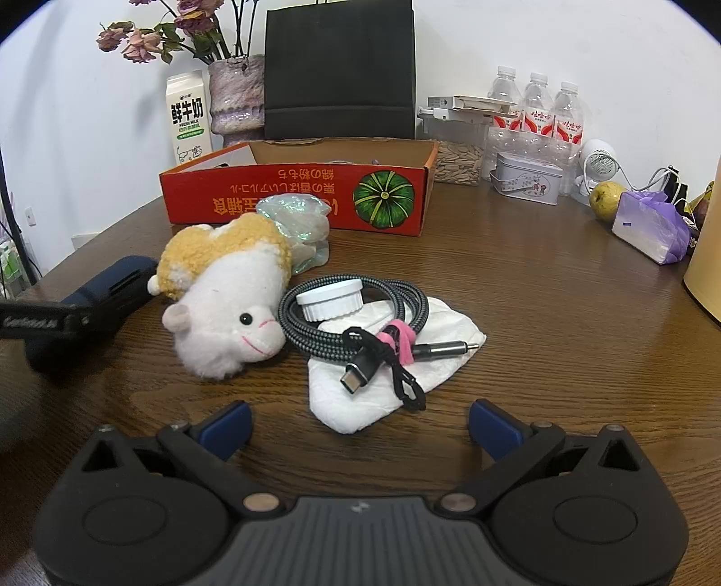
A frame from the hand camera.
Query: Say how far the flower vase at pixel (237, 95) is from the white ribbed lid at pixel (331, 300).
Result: 49.8 centimeters
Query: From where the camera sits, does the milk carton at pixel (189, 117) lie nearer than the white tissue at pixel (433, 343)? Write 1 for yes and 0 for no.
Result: 0
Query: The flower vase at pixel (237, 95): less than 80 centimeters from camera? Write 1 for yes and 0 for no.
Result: 1
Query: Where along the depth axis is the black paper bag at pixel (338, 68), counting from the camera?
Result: 41.0 centimeters
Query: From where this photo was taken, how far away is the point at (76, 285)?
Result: 27.1 centimeters
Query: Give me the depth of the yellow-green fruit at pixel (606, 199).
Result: 37.8 centimeters
